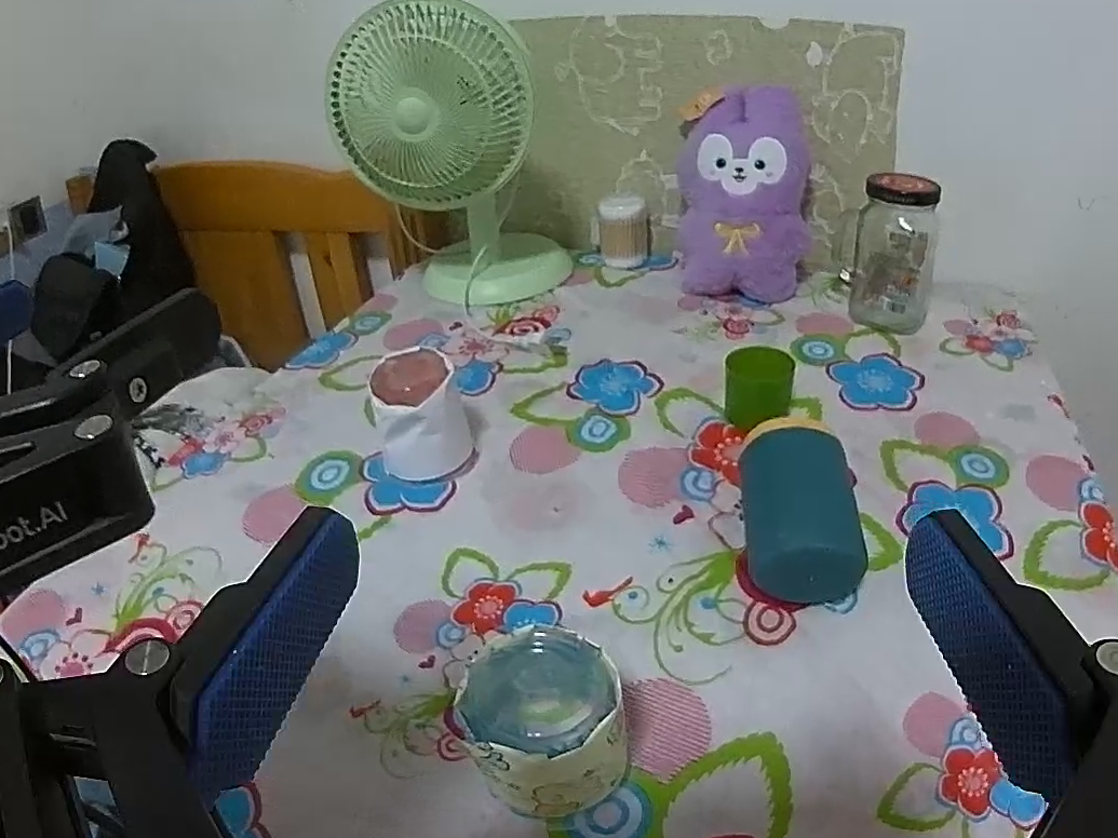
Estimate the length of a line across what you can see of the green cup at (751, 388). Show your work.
True size ≈ 4.8 cm
Edges: (725, 388), (792, 390)
Apparent size = sqrt((792 - 725)^2 + (390 - 388)^2) = 67 px
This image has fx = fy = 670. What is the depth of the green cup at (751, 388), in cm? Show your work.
Distance = focal length * true size / apparent size = 670 * 4.8 / 67 = 48.0 cm
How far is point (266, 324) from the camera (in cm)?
99.9
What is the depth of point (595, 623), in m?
0.33
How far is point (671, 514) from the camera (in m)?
0.40
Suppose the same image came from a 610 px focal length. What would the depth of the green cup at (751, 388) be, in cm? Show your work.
Distance = focal length * true size / apparent size = 610 * 4.8 / 67 = 43.7 cm
